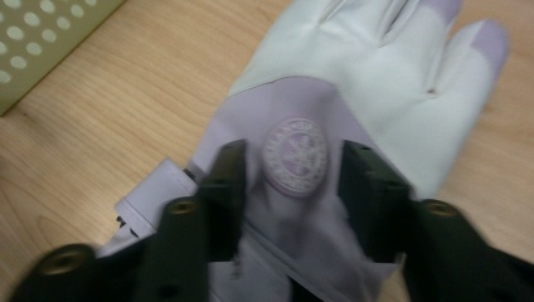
Width across the round badge, please. Reply in plain English. Probably around 21 mm.
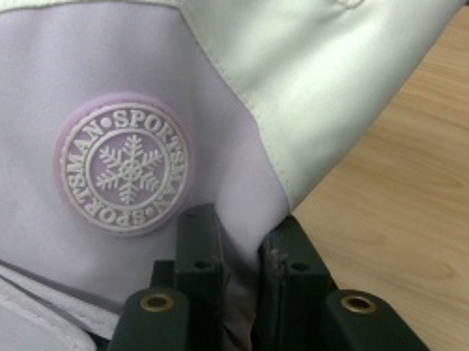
Width across the round rubbery snowflake badge, please. Reply in plain English. Probably around 29 mm.
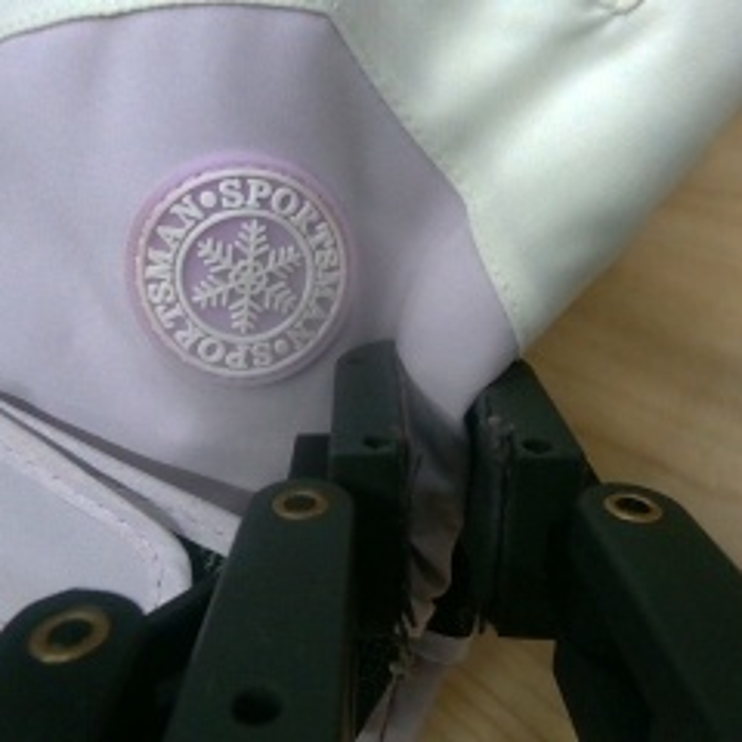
Width across the snowflake badge, please. Reply in plain English. Probably around 29 mm.
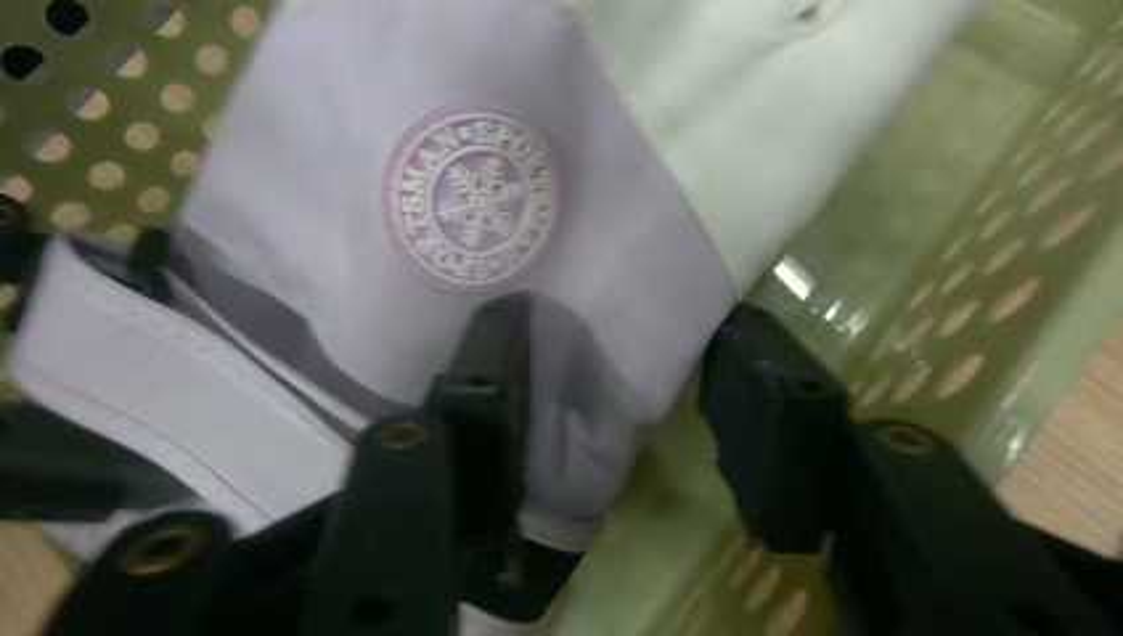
Width across the round snowflake badge, please. Reply in plain English. Probably around 27 mm.
